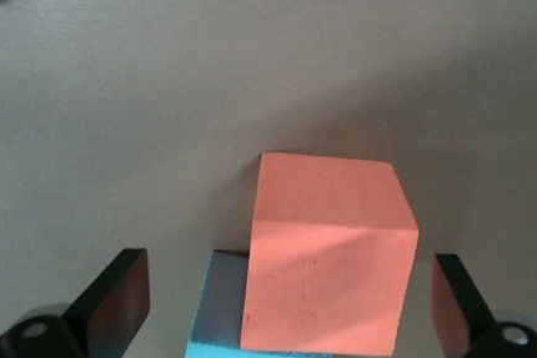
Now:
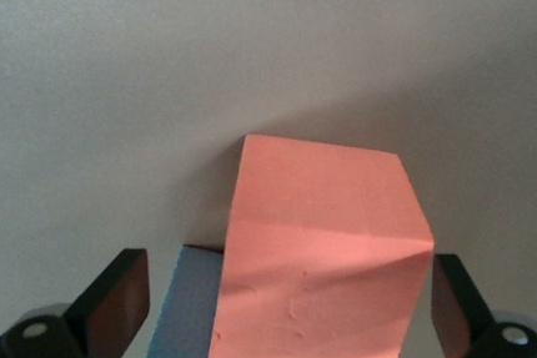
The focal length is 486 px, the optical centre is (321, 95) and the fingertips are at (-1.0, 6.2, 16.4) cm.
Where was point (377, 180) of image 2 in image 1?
[373, 184]
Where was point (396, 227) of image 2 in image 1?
[388, 221]
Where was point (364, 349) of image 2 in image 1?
[367, 325]
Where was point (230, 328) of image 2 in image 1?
[257, 311]
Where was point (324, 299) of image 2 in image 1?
[332, 283]
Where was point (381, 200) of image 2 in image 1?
[376, 199]
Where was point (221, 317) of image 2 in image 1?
[250, 302]
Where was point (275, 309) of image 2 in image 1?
[293, 294]
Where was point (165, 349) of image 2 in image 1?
[205, 332]
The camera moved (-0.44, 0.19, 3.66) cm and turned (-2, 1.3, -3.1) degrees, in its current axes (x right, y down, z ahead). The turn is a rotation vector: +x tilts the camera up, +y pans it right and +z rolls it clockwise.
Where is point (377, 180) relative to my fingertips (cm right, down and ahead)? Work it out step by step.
In image 1: (373, 184)
Lens distortion: small
Without the rotation = (373, 184) rotated by (2, -1.3, 3.1) degrees = (357, 169)
Shift in x = 357 - 377 = -20 px
Pixels from centre = 357 - 321 = 36 px
Depth = (focal length * move right - pixels from centre * move ahead) / shift = (486 * (-0.44) - 36 * 3.66) / (-20) = (-213.84 - 131.76) / (-20) = -345.6 / (-20) = 17.3 cm
Right of the camera = (x - centre x) * depth / focal length = (377 - 321) * 17.3 / 486 = 2.0 cm
Down from the camera = (y - centre y) * depth / focal length = (180 - 95) * 17.3 / 486 = 3.0 cm
Offset = (right, down, depth) - fingertips = (2.0, 3.0, 17.3) - (-1.0, 6.2, 16.4) = (3.0, -3.2, 0.9) cm
Would closing now pinch that exact spot? no
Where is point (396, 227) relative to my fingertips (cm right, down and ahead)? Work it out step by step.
In image 1: (388, 221)
Lens distortion: small
Without the rotation = (388, 221) rotated by (2, -1.3, 3.1) degrees = (370, 206)
Shift in x = 370 - 396 = -26 px
Pixels from centre = 370 - 321 = 49 px
Depth = (focal length * move right - pixels from centre * move ahead) / shift = (486 * (-0.44) - 49 * 3.66) / (-26) = (-213.84 - 179.34) / (-26) = -393.18 / (-26) = 15.1 cm
Right of the camera = (x - centre x) * depth / focal length = (396 - 321) * 15.1 / 486 = 2.3 cm
Down from the camera = (y - centre y) * depth / focal length = (227 - 95) * 15.1 / 486 = 4.1 cm
Offset = (right, down, depth) - fingertips = (2.3, 4.1, 15.1) - (-1.0, 6.2, 16.4) = (3.3, -2.1, -1.3) cm
Would closing now pinch that exact spot? no
